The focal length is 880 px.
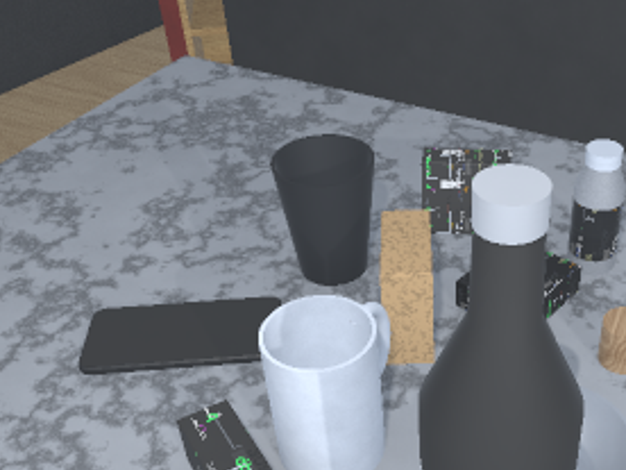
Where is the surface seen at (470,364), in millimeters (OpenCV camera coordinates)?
(65, 54, 357)

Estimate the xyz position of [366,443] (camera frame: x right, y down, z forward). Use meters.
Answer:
(0.035, 0.140, 0.579)

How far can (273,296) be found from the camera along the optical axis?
2.533 feet

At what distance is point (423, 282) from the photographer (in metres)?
0.636

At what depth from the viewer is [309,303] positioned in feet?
1.938

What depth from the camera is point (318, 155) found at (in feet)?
2.559

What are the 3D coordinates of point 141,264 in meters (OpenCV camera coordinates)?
(-0.155, 0.028, 0.830)

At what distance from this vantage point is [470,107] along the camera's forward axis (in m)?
1.126

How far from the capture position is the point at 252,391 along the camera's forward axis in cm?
67.7

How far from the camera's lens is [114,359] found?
711mm

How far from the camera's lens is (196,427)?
23.32 inches

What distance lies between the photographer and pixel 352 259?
2.501ft
